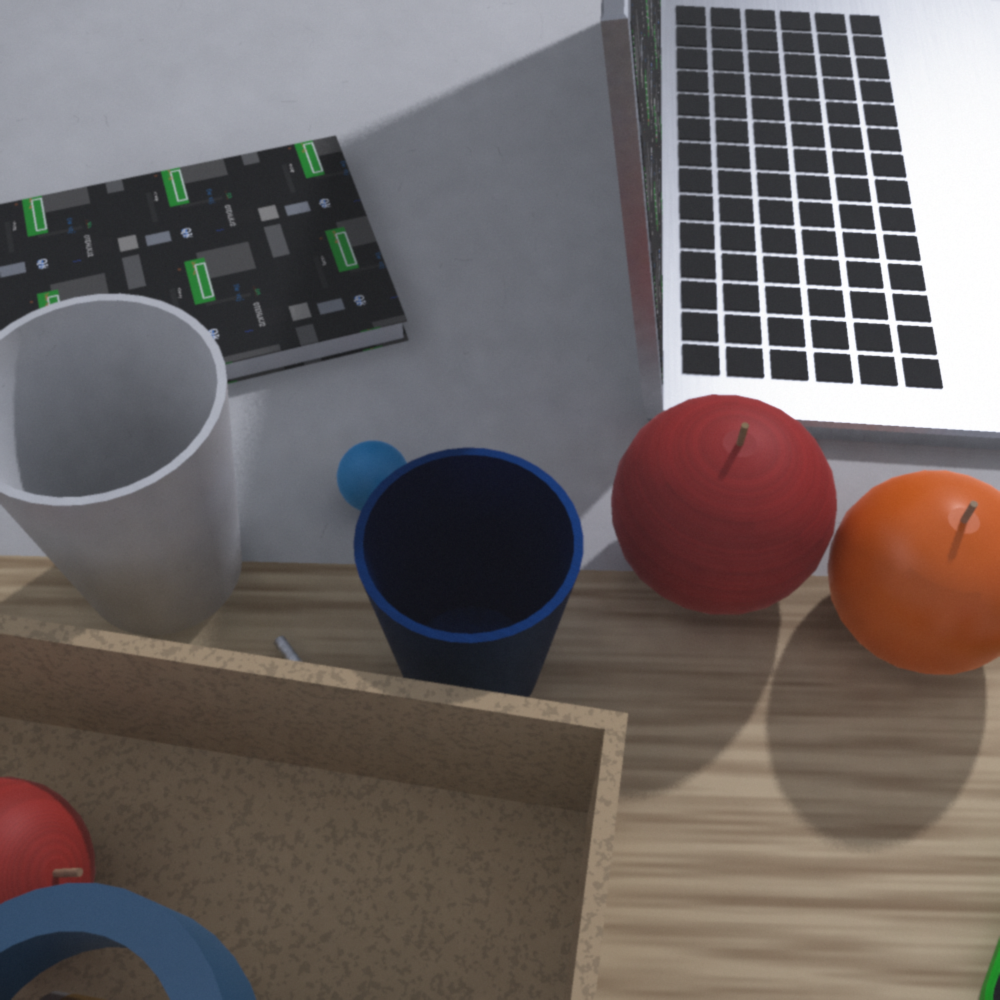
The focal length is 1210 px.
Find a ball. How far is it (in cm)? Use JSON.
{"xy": [366, 470], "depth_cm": 47.0}
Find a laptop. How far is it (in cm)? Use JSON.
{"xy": [814, 209], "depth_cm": 57.6}
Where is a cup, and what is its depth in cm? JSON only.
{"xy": [111, 430], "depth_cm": 45.1}
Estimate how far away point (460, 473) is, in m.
0.405
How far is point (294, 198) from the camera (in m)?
0.576
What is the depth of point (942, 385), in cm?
51.6
